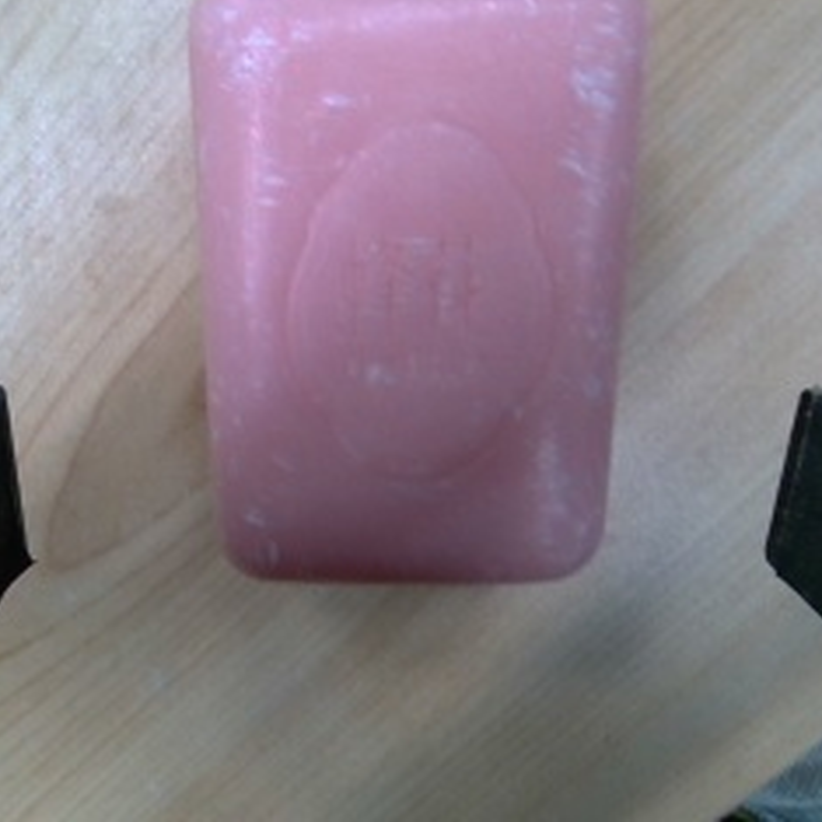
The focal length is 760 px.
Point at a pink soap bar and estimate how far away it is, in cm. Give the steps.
Pixel: (421, 110)
Opposite edges: (204, 281), (620, 281)
Apparent size = 620 - 204 = 416 px
Actual size ≈ 4.9 cm
Depth = focal length · actual size / apparent size = 760 · 4.9 / 416 = 9.0 cm
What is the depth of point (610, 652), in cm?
13.5
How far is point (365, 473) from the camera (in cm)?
9.4
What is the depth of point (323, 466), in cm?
9.4
